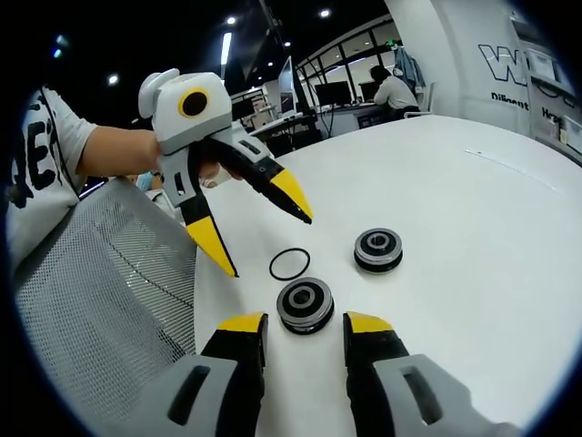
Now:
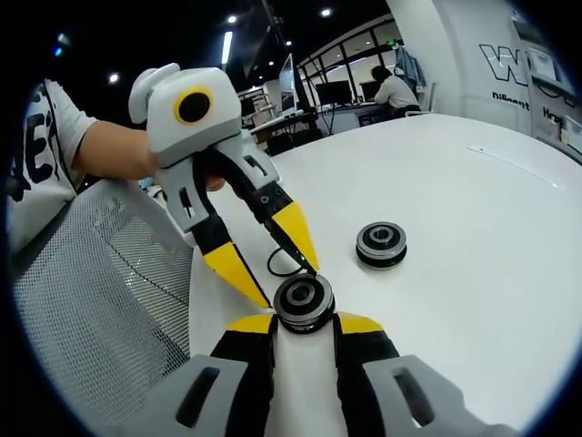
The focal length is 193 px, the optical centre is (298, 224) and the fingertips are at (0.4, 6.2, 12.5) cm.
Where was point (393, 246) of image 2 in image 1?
[389, 252]
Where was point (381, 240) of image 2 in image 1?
[378, 247]
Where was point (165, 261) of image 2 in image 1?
[167, 263]
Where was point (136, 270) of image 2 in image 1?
[140, 273]
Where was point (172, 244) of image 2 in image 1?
[175, 246]
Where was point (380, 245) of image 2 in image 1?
[377, 251]
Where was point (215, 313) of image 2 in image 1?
[221, 315]
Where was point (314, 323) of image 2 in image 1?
[314, 324]
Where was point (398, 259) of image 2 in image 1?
[395, 264]
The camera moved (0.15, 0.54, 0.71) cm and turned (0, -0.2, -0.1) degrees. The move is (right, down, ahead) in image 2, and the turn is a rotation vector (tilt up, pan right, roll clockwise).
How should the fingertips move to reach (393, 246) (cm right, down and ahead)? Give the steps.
Same point in image 1: (389, 252)
Lens distortion: small
Without the rotation = (389, 252) rotated by (0, 0.2, 0.1) degrees = (390, 252)
Disparity in y = 252 - 246 = 6 px, too small to triangulate
Depth by eye ≈ 13.3 cm
Right of the camera ≈ 7.1 cm
Down from the camera ≈ 1.7 cm
From the fingertips = (right, down, depth) - fingertips = (7.1, 1.7, 13.3) - (0.4, 6.2, 12.5) = (6.7, -4.5, 0.8) cm
Between the fingers? no
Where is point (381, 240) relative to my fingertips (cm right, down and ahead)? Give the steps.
Same point in image 1: (378, 247)
Lens distortion: small
Without the rotation = (378, 247) rotated by (0, 0.2, 0.1) degrees = (379, 247)
Disparity in y = 247 - 240 = 7 px, too small to triangulate
Depth by eye ≈ 13.8 cm
Right of the camera ≈ 6.3 cm
Down from the camera ≈ 1.3 cm
From the fingertips = (right, down, depth) - fingertips = (6.3, 1.3, 13.8) - (0.4, 6.2, 12.5) = (5.9, -4.9, 1.3) cm
Between the fingers? no
